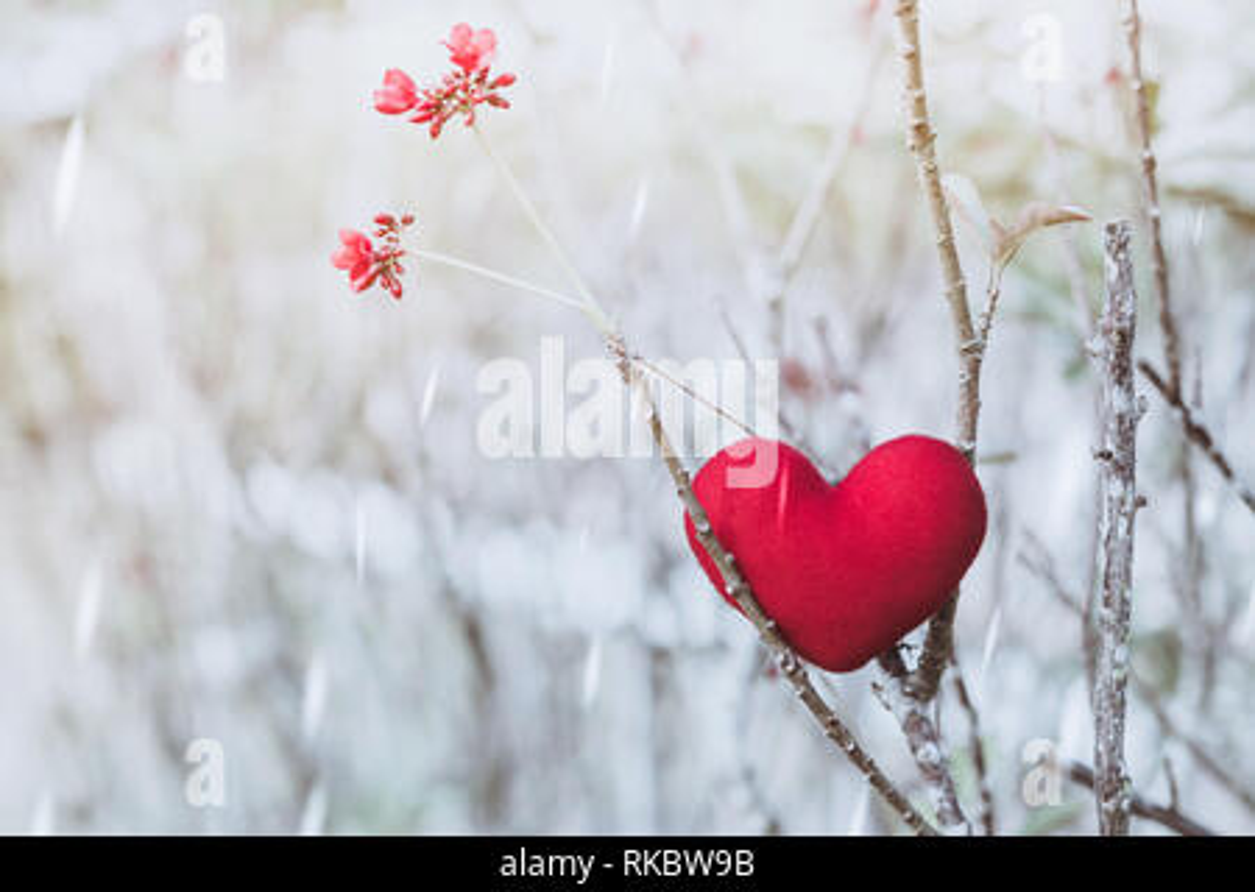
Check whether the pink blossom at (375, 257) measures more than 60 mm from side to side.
no

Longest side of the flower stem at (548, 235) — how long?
roughly 70 mm

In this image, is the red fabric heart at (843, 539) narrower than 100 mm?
yes

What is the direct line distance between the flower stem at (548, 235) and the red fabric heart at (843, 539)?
roughly 124 mm

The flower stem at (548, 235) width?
roughly 3 mm

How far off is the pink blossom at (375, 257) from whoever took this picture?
roughly 521 mm

